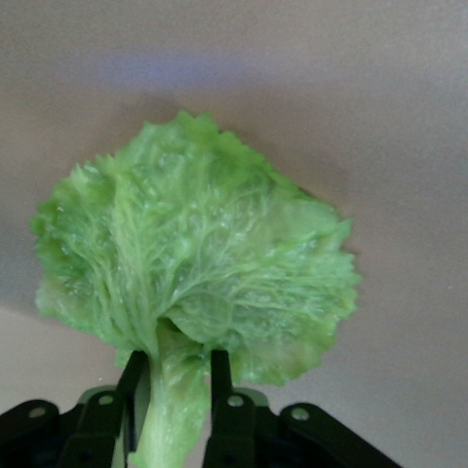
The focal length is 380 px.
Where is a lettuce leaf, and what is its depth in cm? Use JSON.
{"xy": [195, 263], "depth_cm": 12.3}
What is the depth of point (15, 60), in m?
0.115
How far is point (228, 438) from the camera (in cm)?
9.4
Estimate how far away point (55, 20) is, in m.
0.107
